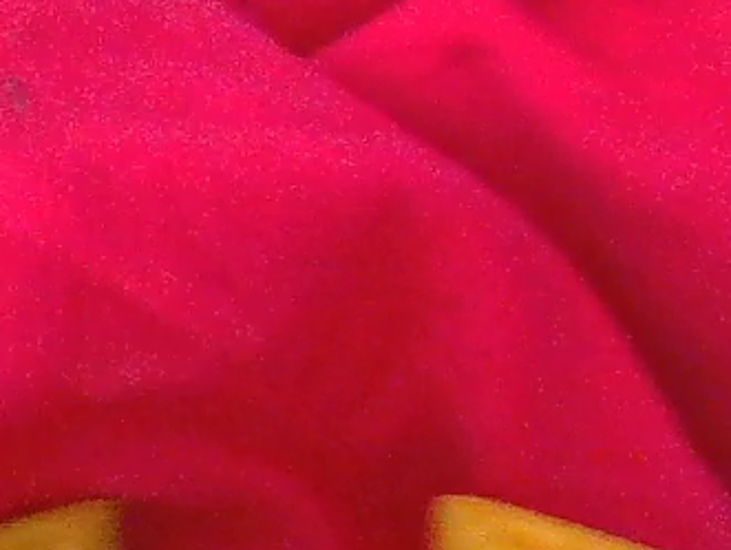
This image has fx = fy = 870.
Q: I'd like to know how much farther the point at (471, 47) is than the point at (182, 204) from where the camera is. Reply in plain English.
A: I'd say 2.9 cm.
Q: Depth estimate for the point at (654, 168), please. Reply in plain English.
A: 10.5 cm or so.
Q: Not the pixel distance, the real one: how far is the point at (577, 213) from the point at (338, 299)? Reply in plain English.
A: I'd say 3.5 cm.
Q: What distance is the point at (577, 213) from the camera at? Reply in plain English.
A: I'd estimate 11.1 cm.
